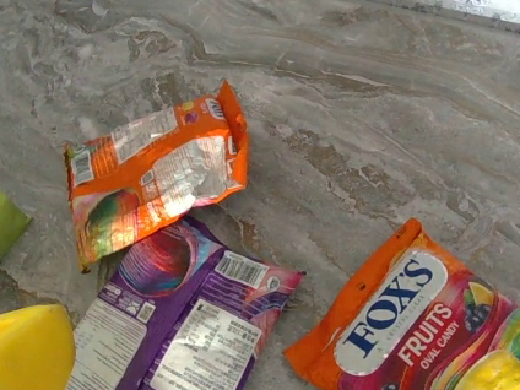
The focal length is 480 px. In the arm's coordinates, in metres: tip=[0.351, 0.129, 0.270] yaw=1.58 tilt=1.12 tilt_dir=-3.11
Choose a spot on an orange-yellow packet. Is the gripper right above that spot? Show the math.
Orange-yellow packet: pixel (438, 339)
Where the gripper would land: below the image
Gap right in the image ≈ 0.070 m
Gap up in the image ≈ 0.057 m
Image right, in the arm's axes = (cos(yaw), sin(yaw)) = (cos(1.58), sin(1.58)) = (-0.009, 1.000)
Image up, in the arm's axes = (-sin(yaw), cos(yaw)) = (-1.000, -0.009)
Move = gap right * image right + gap up * image up = 0.070 * (-0.009, 1.000) + 0.057 * (-1.000, -0.009) = (-0.058, 0.069) m
New position = tip + move = (0.351, 0.129) + (-0.058, 0.069) = (0.293, 0.198) m
Length of the move = sqrt((-0.058)^2 + 0.069^2) = 0.090 m
Lined up (within 0.02 m)? 0.090 >= 0.02, so no
